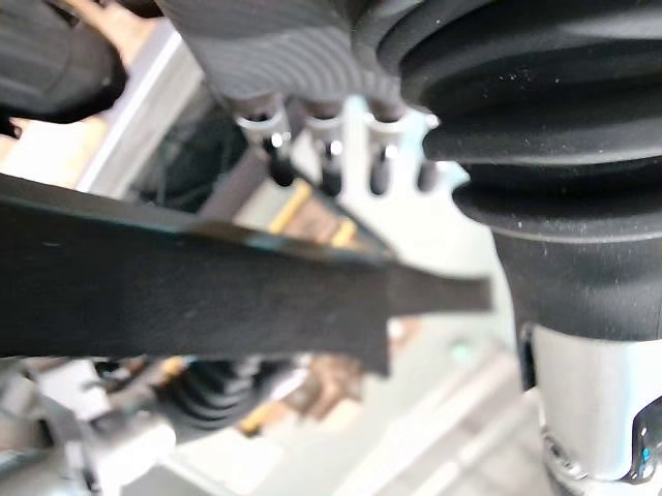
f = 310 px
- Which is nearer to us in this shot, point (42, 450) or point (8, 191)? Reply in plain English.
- Looking at point (42, 450) and point (8, 191), the camera sits closer to point (8, 191).
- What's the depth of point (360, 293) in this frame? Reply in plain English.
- The camera depth at point (360, 293) is 18.1 centimeters.
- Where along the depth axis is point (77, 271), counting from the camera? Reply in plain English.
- In this image, the depth of point (77, 271) is roughly 11.6 centimeters.
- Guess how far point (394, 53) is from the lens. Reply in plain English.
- Looking through the camera, point (394, 53) is about 6.3 centimeters away.
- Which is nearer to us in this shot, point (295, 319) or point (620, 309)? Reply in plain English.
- Between point (295, 319) and point (620, 309), the lens is nearest to point (620, 309).
